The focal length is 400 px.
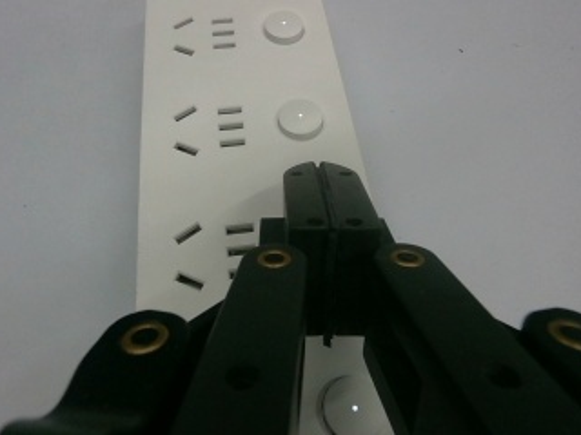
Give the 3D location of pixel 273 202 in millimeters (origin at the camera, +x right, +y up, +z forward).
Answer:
(-5, 4, 113)

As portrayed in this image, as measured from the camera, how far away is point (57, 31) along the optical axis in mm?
195

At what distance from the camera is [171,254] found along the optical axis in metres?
0.111

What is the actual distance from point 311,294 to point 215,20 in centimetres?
11.9

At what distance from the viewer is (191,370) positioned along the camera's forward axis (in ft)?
0.202

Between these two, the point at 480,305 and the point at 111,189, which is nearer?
the point at 480,305

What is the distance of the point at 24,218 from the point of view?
149 millimetres

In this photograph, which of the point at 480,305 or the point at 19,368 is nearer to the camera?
the point at 480,305

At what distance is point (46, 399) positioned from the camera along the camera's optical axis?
0.397 feet

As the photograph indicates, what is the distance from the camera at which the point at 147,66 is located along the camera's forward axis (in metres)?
0.143

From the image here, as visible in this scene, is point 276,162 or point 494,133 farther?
point 494,133

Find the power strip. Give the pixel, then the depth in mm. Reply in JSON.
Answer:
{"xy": [246, 116], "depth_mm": 133}

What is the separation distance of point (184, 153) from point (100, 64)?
3.78 inches

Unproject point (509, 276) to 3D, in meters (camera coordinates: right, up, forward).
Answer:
(0.079, -0.021, 0.141)

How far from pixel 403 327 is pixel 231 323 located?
28 millimetres

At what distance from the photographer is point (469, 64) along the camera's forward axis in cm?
18.8

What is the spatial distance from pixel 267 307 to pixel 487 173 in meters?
0.132

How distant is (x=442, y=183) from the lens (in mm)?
158
